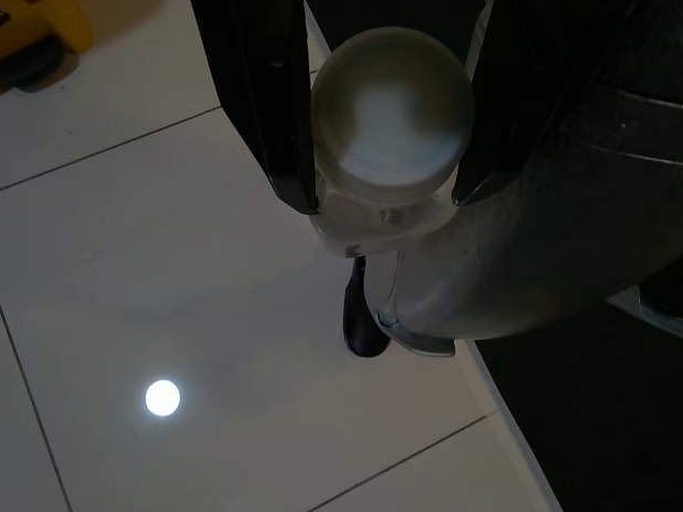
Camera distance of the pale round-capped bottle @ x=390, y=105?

About 3.6 in from the camera.

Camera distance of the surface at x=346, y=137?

About 3.7 in from the camera.

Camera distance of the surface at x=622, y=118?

About 2.9 in from the camera.

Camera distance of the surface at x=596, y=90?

About 2.8 in from the camera.

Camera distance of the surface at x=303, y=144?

About 3.3 in from the camera.

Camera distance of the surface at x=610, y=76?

About 2.7 in from the camera.

